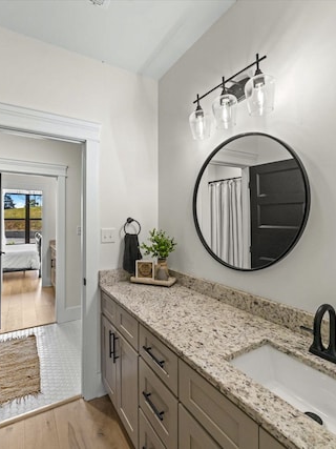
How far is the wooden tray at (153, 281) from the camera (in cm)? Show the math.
Edge pixels: (129, 281), (176, 282)
True size ≈ 36.5 cm
Size in pixels = √((176 - 129)² + (282 - 281)²) = 47 px
Focal length ≈ 250 px
Distance = focal length × true size / size in pixels = 250 × 36.5 / 47 = 194.1 cm
